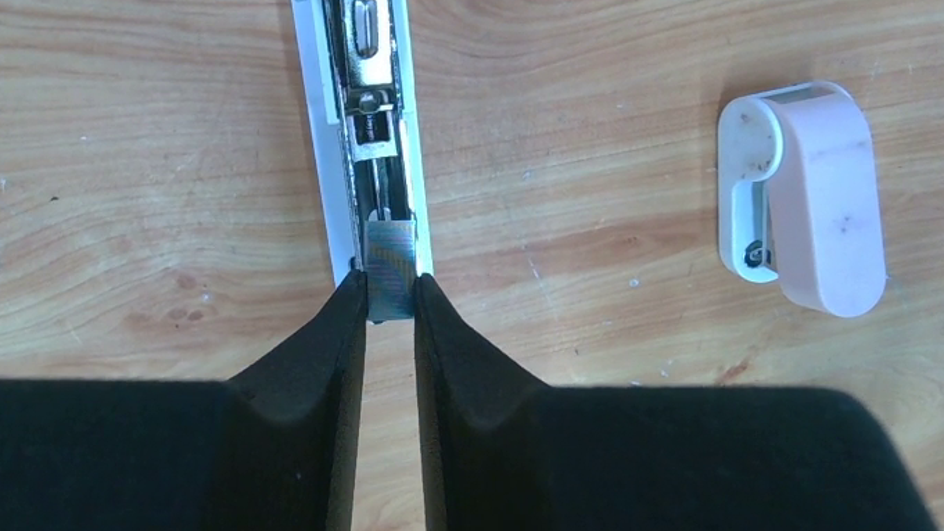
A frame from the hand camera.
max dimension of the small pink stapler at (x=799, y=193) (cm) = 6.5
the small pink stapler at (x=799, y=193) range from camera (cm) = 16.5
